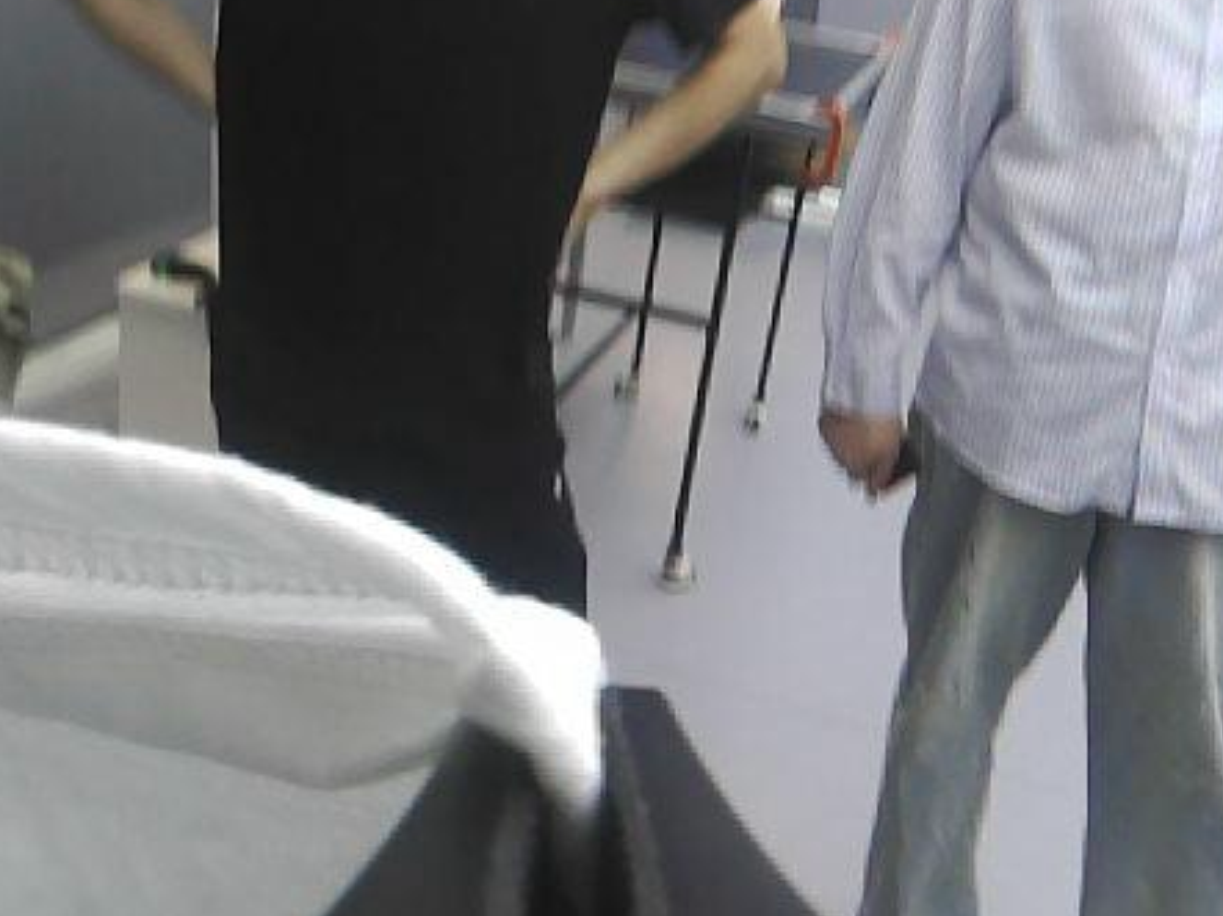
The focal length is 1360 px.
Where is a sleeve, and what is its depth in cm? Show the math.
Pixel: (947, 87)
Edge pixels: (875, 104), (986, 141)
Size in pixels = sqrt((986 - 875)^2 + (141 - 104)^2) = 117 px
Physical size: about 10.1 cm
Distance = focal length * physical size / size in pixels = 1360 * 10.1 / 117 = 117.4 cm
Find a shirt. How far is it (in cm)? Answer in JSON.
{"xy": [1155, 45], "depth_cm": 108.2}
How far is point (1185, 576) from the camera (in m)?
1.32
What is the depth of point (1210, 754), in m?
1.40
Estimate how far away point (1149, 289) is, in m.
1.17
